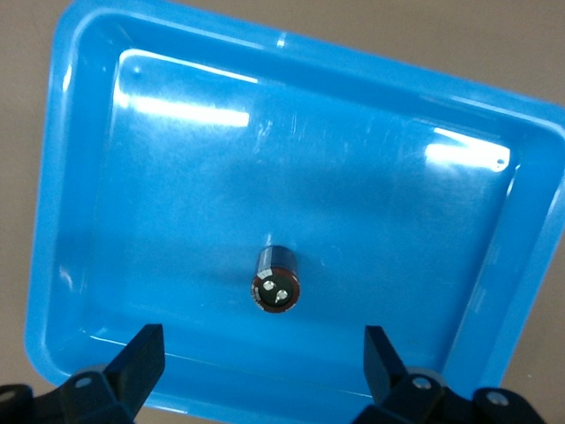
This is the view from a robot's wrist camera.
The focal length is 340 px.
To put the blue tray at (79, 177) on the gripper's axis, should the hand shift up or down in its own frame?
You'd move up.

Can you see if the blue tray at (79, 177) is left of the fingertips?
yes

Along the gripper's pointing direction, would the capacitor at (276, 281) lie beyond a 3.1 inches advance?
no

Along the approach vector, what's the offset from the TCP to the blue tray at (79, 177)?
6.6 centimeters ahead.

